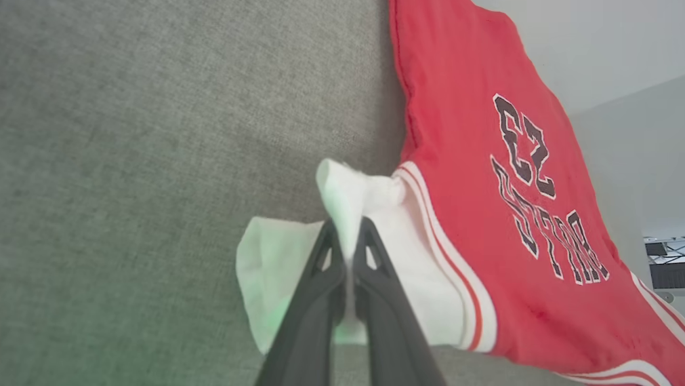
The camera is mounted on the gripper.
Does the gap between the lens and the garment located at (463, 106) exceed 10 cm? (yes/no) yes
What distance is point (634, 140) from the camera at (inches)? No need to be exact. 29 in
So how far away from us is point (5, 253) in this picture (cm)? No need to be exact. 11 cm
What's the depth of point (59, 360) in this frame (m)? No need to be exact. 0.11 m
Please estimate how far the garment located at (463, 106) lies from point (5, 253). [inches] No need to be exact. 9 in
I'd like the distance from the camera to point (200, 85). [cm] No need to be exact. 15 cm
